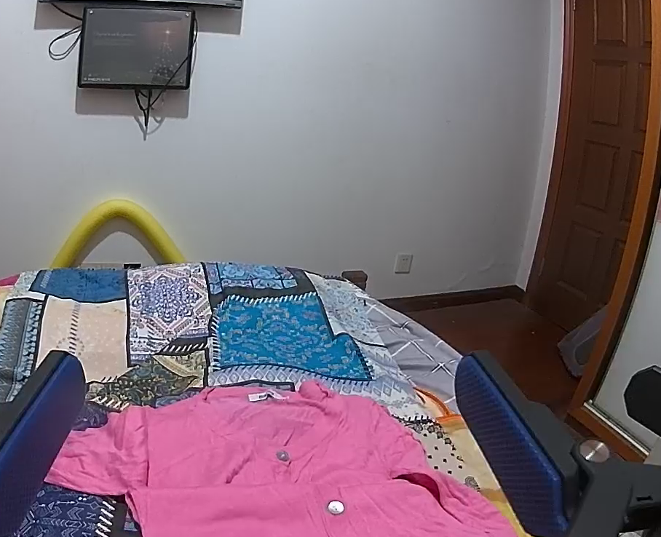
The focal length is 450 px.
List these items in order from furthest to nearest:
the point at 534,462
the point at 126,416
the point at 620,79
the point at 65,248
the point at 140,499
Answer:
the point at 620,79 > the point at 65,248 > the point at 126,416 > the point at 140,499 > the point at 534,462

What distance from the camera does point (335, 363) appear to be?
750mm

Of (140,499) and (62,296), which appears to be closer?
(140,499)

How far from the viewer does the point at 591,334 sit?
1.674 m

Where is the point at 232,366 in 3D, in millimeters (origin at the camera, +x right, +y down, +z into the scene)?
(-144, 149, 654)

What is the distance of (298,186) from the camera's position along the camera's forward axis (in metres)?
1.780

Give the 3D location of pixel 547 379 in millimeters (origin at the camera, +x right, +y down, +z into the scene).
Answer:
(945, 488, 1734)

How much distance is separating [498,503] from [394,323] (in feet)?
1.632

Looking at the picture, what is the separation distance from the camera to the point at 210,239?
1705 millimetres

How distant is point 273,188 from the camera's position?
1737 mm

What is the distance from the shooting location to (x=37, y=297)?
0.733 meters

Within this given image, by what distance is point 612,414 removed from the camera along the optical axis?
127.8 cm

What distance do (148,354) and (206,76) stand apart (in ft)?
3.750

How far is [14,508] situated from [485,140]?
2302 millimetres

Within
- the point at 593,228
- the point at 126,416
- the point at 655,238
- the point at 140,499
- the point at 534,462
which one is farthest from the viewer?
the point at 593,228

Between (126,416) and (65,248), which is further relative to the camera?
(65,248)

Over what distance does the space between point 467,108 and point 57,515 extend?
2.142m

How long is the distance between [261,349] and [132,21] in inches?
47.72

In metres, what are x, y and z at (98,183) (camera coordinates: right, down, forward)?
(-0.837, -0.300, 1.449)

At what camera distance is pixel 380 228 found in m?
2.017

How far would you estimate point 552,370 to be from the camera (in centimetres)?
180.8

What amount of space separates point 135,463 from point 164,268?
0.573 meters

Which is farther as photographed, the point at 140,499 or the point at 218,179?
the point at 218,179
